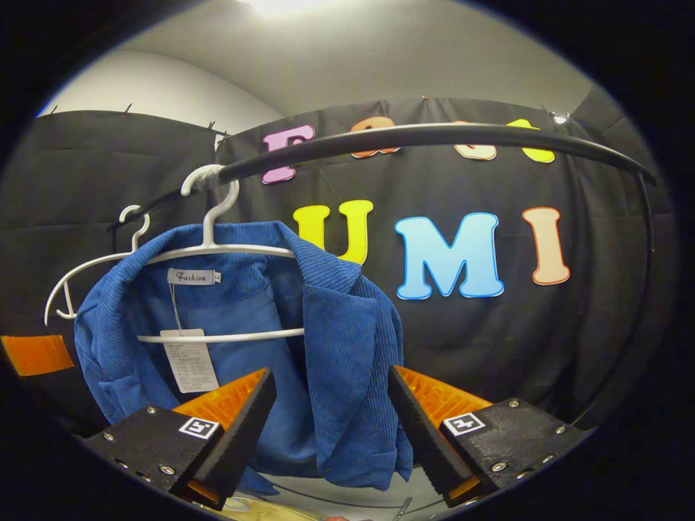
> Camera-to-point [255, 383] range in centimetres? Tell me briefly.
11.4 centimetres from the camera.
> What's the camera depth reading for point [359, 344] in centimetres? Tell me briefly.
Looks like 20.6 centimetres.
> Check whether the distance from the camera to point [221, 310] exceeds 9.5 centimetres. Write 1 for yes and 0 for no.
1
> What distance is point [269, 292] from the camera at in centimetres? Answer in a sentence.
Its depth is about 22.4 centimetres.
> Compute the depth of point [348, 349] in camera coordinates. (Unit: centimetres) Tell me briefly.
Somewhere near 20.1 centimetres.
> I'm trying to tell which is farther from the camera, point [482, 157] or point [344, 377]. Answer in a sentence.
It's point [482, 157].
